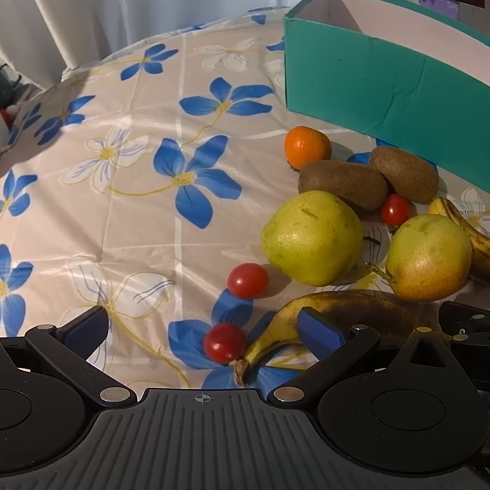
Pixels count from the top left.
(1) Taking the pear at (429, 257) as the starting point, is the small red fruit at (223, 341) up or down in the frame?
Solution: down
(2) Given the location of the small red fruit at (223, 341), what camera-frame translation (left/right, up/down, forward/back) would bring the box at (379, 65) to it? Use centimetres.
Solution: left by 13.3, down by 20.6, back by 0.7
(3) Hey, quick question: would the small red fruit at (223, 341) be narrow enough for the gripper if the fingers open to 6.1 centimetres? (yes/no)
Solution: Yes
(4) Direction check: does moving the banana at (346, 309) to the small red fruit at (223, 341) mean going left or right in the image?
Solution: left
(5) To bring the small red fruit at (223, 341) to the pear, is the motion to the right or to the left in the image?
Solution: right
